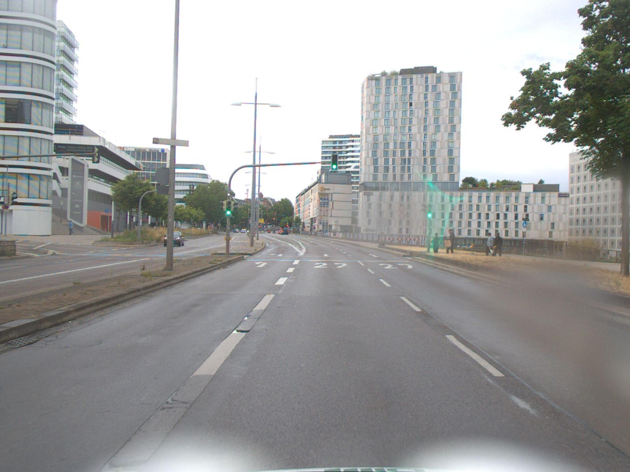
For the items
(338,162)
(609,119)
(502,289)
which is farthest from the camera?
(338,162)

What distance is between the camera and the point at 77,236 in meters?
69.7

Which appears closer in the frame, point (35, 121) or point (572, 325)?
point (572, 325)

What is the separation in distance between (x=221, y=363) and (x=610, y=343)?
5.58m

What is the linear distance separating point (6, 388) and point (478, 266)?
19.4 m

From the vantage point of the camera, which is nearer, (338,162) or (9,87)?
(338,162)

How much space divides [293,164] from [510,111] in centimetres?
1871

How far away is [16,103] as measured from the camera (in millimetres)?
64784

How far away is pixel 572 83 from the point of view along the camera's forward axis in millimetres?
19569

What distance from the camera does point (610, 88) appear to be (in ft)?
63.1

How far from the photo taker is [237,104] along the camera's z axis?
5766 cm

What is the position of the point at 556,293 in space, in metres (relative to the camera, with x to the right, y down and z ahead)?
(5.63, 1.28, 14.59)

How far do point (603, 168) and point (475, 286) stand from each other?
5784 mm

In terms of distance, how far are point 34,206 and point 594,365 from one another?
66.2m

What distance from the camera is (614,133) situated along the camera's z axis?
1971 cm

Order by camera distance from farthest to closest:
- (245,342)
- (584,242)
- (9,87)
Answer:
(9,87)
(584,242)
(245,342)

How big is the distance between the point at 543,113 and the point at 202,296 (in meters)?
12.7

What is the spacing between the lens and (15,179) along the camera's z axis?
6491cm

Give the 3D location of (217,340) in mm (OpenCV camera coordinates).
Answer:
(-1444, 1475, 9506)

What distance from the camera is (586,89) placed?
1953 centimetres

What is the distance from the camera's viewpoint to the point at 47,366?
7754 mm

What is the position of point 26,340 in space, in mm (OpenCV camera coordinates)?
(-4161, 1446, 9388)
